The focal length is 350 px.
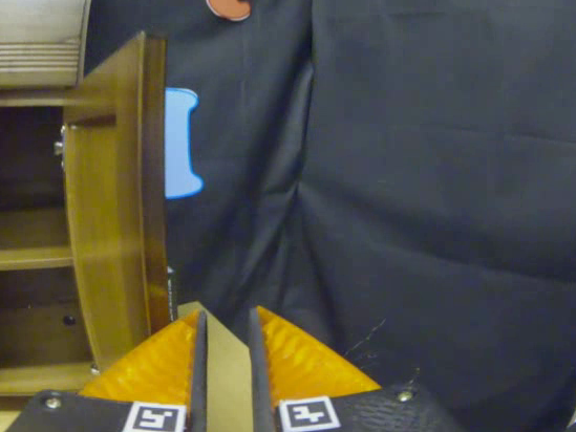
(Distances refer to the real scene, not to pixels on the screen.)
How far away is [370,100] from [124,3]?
721mm

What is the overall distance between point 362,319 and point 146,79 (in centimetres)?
92.0

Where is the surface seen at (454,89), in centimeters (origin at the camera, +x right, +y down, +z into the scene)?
(42.3, -32.3, 70.2)

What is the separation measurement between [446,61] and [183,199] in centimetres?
79.3

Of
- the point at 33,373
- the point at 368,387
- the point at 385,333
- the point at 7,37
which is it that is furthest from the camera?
the point at 385,333

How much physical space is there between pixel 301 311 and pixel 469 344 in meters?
0.54

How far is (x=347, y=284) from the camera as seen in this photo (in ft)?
3.02

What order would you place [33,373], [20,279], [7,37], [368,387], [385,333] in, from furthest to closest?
[385,333], [20,279], [33,373], [7,37], [368,387]

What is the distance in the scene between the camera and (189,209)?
85.7 cm

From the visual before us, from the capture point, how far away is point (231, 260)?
98.9cm

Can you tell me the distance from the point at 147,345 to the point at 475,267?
77.7 cm

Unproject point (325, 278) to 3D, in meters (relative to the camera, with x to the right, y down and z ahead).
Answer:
(0.114, 0.207, 0.974)

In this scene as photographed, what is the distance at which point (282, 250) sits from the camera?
1.07 m

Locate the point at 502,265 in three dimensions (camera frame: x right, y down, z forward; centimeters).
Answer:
(49.6, 14.4, 66.2)

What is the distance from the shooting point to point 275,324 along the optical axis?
5.00 inches

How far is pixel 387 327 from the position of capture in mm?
843

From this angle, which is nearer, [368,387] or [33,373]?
[368,387]

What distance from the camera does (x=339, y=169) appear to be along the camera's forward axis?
92.9 centimetres

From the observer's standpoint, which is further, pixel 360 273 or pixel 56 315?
pixel 360 273

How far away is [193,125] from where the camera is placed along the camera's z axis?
83.3 cm

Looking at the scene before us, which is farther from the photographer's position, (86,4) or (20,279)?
(20,279)

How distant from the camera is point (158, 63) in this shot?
0.10m

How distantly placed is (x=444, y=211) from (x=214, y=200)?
1.939 ft
